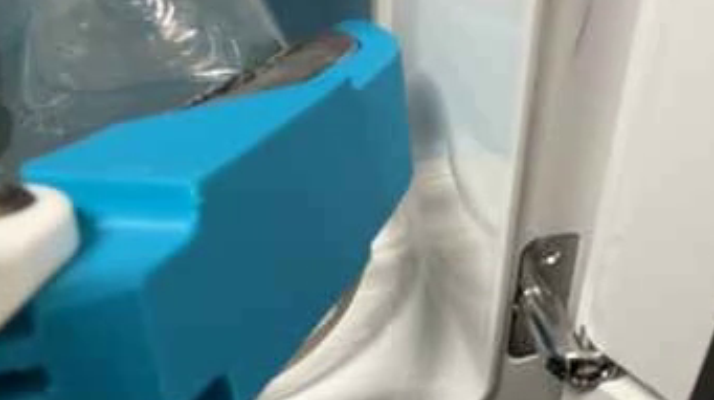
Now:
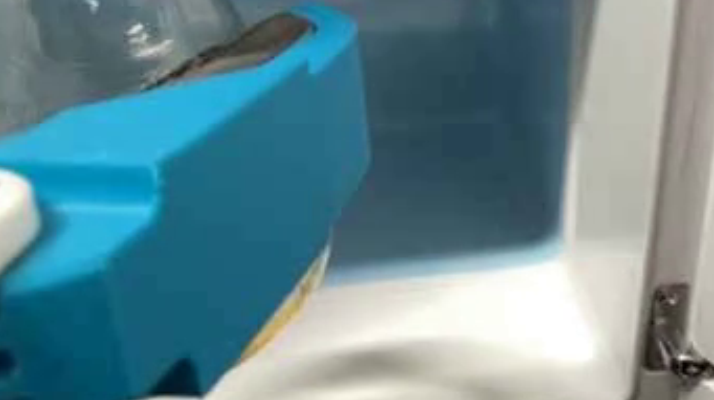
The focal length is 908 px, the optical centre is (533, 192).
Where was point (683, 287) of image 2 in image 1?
[570, 239]
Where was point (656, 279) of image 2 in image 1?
[527, 229]
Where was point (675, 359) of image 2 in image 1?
[559, 356]
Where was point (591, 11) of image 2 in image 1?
out of view
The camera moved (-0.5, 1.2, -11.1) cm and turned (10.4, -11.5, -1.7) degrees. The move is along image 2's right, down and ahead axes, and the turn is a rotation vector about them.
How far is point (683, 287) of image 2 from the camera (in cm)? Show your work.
Match in image 1: (570, 239)
Lens distortion: small
Without the rotation = (570, 239) rotated by (-10.4, 11.5, 1.7) degrees = (757, 416)
Disparity in y = 416 - 287 = 129 px
Pixels from centre = 416 - 192 = 224 px
Depth = (focal length * move down - pixels from centre * move ahead) / disparity = (908 * 1.2 - 224 * (-11.1)) / 129 = (1089.6 - (-2486.4)) / 129 = 3576 / 129 = 27.7 cm
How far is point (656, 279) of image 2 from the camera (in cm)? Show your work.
Match in image 1: (527, 229)
Lens distortion: small
Without the rotation = (527, 229) rotated by (-10.4, 11.5, 1.7) degrees = (710, 403)
Disparity in y = 403 - 279 = 124 px
Pixels from centre = 403 - 192 = 211 px
Depth = (focal length * move down - pixels from centre * move ahead) / disparity = (908 * 1.2 - 211 * (-11.1)) / 124 = (1089.6 - (-2342.1)) / 124 = 3431.7 / 124 = 27.7 cm
